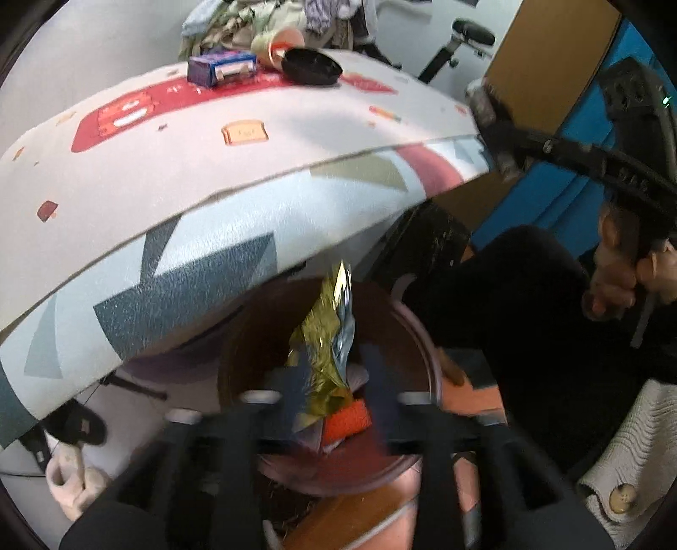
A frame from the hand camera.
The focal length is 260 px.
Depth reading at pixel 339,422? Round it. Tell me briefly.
By my estimate, pixel 339,422 is 15 inches from the camera.
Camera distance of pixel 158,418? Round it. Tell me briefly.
The distance from the camera to pixel 158,418 is 17 inches.
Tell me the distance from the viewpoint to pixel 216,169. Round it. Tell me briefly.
The camera sees pixel 216,169 at a depth of 6 inches.
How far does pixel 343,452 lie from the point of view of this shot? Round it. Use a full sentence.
Relative to the camera, pixel 343,452 sits at a depth of 15 inches.
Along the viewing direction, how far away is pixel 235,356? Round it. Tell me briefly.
The distance between the lens and pixel 235,356 is 10 inches.
